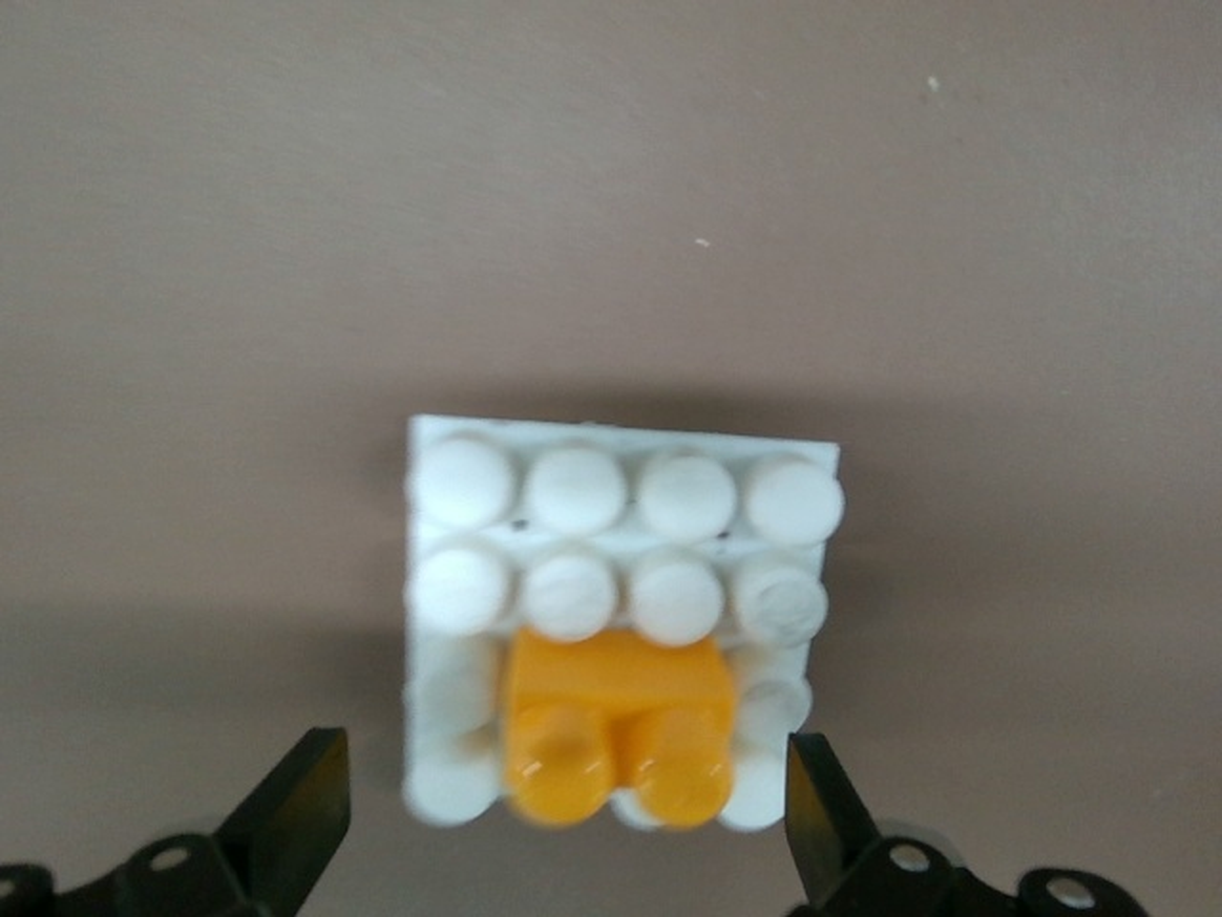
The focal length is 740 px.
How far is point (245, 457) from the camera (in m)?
0.220
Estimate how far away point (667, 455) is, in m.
0.216
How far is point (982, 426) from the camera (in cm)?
23.3
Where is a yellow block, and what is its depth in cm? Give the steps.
Location: (615, 726)
Endpoints: (503, 724), (732, 731)
Apparent size = sqrt((732 - 503)^2 + (731 - 724)^2) = 229 px
Actual size ≈ 6.2 cm
Distance from the camera = focal length * actual size / apparent size = 740 * 6.2 / 229 = 20.0 cm
